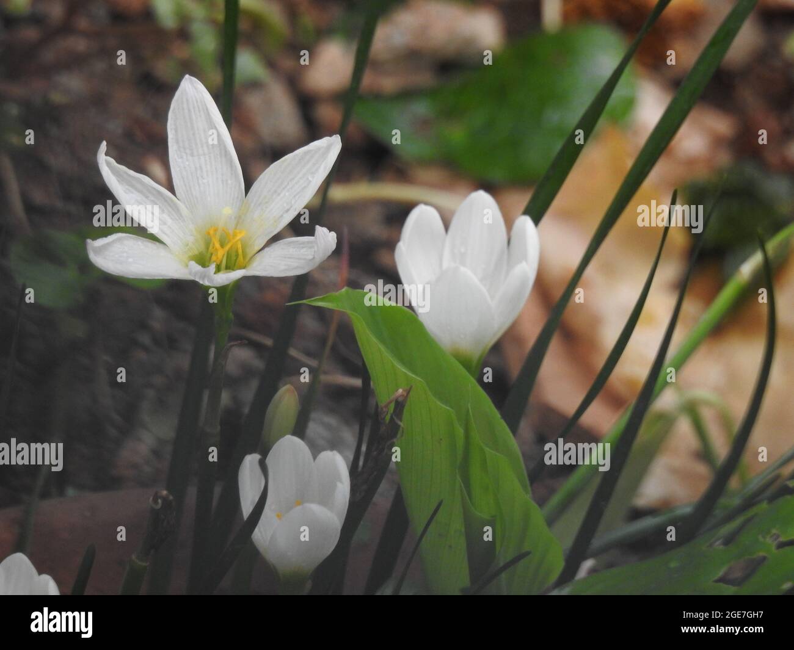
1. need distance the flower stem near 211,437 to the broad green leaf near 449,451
5.3 centimeters.
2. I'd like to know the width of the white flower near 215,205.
5.0 centimeters.
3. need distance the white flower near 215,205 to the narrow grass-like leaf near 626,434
11.1 centimeters.
